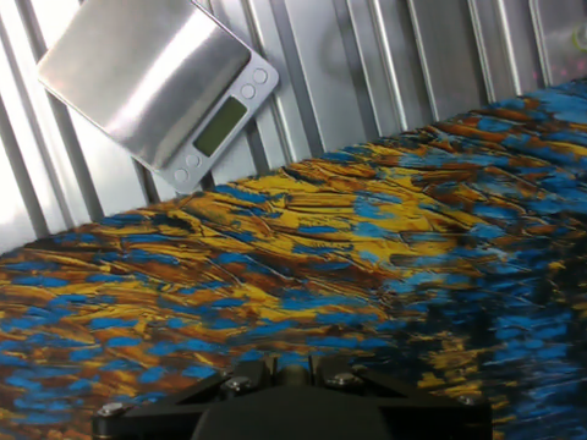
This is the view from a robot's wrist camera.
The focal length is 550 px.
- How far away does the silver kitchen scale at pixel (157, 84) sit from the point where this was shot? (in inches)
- 13.9 inches.
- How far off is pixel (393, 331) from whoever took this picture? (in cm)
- 40.1 centimeters.
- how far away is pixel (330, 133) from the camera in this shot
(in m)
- 0.376 meters.
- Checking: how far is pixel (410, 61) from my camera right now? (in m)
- 0.368 meters.
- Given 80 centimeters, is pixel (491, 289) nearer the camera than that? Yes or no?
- Yes.
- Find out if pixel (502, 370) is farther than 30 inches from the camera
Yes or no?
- No.
